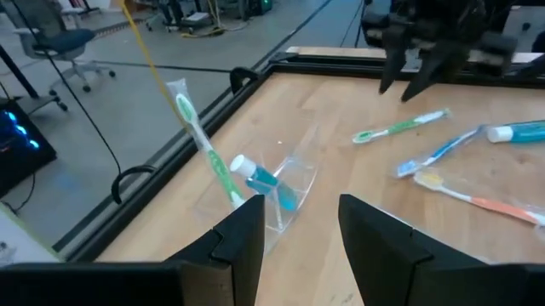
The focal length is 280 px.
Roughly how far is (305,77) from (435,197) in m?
0.40

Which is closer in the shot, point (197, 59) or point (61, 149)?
point (61, 149)

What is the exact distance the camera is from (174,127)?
84.41 inches

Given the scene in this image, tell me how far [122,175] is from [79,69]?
8.050 ft

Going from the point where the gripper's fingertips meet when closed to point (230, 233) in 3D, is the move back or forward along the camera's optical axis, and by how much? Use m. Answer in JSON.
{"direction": "back", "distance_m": 0.037}

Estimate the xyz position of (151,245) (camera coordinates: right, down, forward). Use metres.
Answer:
(-0.149, 0.108, 0.331)

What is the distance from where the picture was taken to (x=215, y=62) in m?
3.09

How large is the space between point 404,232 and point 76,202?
196.8cm

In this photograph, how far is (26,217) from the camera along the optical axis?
5.133 ft

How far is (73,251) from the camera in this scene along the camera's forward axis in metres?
0.32

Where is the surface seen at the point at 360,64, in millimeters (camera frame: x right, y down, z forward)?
(198, -212, 634)

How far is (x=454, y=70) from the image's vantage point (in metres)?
0.33

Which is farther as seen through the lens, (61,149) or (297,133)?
(61,149)

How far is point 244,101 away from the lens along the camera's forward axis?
1.898ft

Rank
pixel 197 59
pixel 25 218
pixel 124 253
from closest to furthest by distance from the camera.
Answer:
pixel 124 253 → pixel 25 218 → pixel 197 59

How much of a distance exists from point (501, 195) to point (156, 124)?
7.415 feet

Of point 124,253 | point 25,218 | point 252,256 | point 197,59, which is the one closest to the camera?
point 252,256

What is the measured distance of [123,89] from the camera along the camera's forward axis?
283.3cm

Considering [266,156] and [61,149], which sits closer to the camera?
[266,156]

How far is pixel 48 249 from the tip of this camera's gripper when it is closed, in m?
0.21

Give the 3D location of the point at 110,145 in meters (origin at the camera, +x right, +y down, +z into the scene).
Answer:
(-1.228, -0.076, 2.046)

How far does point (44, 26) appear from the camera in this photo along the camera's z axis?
8.695 ft

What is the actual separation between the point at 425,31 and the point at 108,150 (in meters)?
2.17

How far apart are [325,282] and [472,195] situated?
213 millimetres

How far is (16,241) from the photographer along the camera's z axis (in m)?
0.17

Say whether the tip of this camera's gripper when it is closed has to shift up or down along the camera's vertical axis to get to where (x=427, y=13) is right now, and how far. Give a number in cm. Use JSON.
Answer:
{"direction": "up", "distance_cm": 19.1}

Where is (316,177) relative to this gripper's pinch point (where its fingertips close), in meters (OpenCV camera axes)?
(0.048, 0.011, 0.279)
